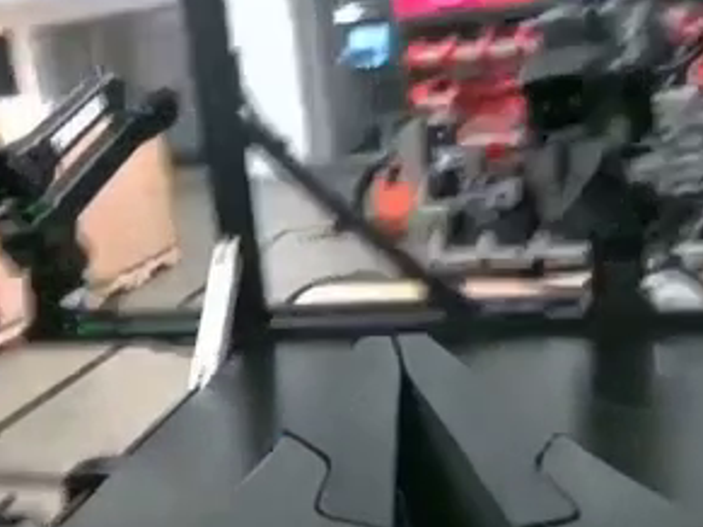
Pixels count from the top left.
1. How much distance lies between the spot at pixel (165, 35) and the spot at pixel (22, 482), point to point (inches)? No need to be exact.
119 in.
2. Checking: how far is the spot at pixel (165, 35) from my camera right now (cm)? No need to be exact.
459 cm.
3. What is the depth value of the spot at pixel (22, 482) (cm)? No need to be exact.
235 cm.
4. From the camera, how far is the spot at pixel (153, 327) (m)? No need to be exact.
0.83 m.
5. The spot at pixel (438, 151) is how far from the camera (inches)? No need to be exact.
88 in.
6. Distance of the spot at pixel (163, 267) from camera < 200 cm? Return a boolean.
False
